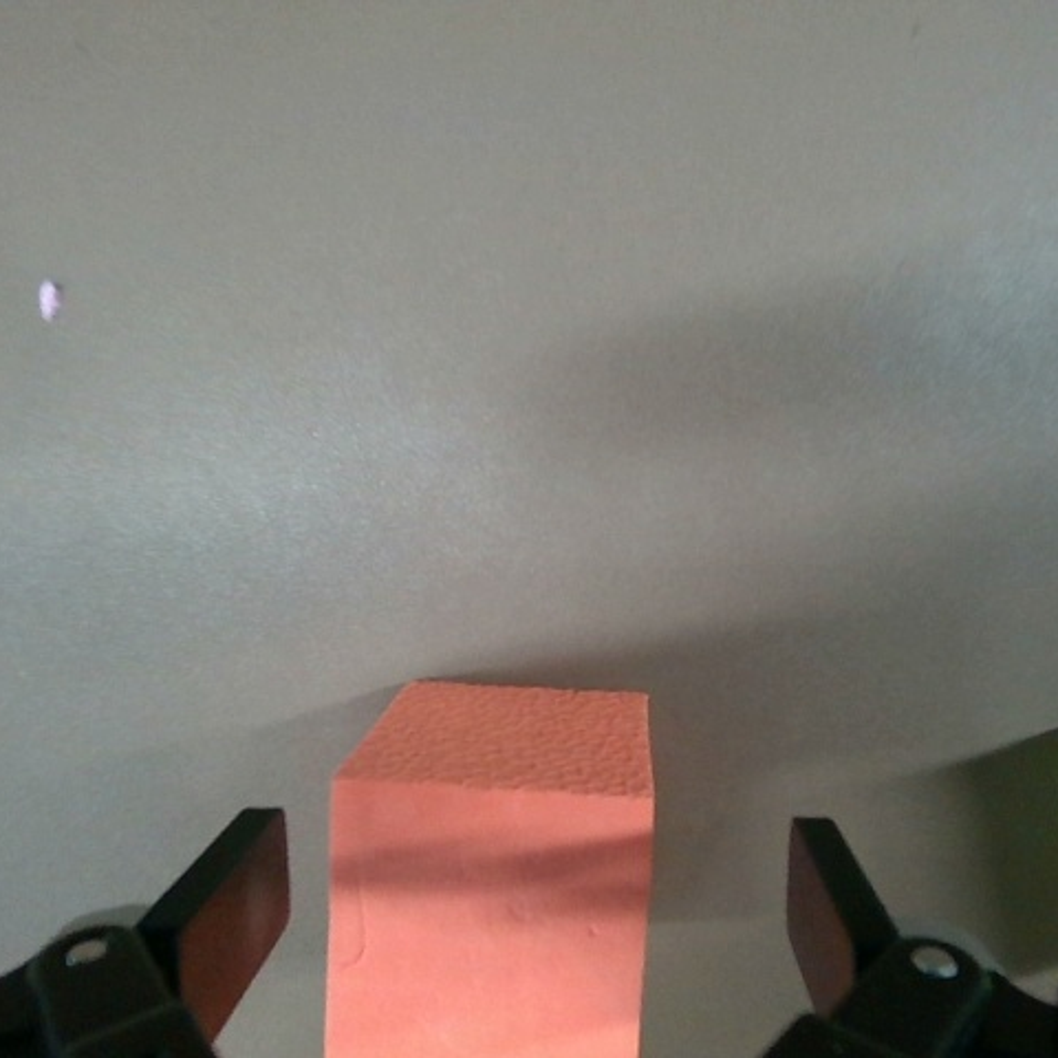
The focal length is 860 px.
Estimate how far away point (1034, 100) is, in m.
0.192
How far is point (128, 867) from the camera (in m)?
0.217
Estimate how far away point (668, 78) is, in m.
0.192
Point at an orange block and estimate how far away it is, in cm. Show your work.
Position in the image: (494, 805)
Endpoints: (332, 869), (649, 876)
Size in the image = sqrt((649 - 332)^2 + (876 - 869)^2) = 317 px
Actual size: about 5.8 cm
Depth = focal length * actual size / size in the image = 860 * 5.8 / 317 = 15.7 cm
